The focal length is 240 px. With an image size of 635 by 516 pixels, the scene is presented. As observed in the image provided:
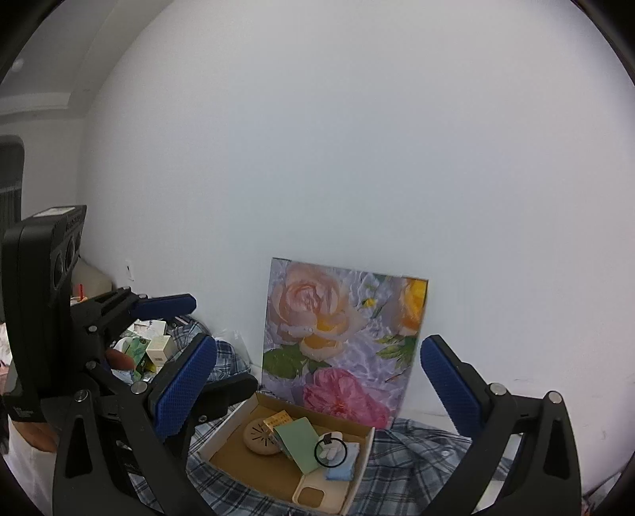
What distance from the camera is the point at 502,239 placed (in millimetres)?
300

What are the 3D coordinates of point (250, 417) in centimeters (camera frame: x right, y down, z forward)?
(-12.7, 28.9, 38.6)

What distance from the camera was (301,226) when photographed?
17.56 inches

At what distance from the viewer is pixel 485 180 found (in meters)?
0.29

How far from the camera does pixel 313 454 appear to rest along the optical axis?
0.30 meters

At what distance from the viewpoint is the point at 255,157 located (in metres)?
0.47

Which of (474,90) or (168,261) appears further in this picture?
(168,261)

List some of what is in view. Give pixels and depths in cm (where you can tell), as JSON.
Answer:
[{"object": "round beige disc", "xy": [258, 437], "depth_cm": 33.0}, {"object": "floral picture board", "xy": [341, 337], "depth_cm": 39.9}, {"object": "shallow cardboard box", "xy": [222, 429], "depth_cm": 31.9}, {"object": "beige phone case", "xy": [318, 490]}, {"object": "light blue folded cloth", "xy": [343, 464], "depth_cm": 26.9}, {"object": "blue plaid cloth", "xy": [421, 457], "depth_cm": 26.9}]

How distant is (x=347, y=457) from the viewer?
28.3 centimetres

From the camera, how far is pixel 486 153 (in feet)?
0.94

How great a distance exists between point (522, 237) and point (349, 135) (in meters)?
0.34

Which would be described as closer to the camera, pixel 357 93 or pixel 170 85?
pixel 357 93

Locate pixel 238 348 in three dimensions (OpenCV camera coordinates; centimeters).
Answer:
(-19.7, 20.6, 55.9)

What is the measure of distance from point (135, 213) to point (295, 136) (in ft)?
2.45

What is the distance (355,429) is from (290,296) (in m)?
0.27

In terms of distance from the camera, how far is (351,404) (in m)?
0.38

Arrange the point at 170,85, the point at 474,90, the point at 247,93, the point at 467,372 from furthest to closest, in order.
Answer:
the point at 170,85 > the point at 247,93 > the point at 474,90 > the point at 467,372

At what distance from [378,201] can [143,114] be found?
99.1cm
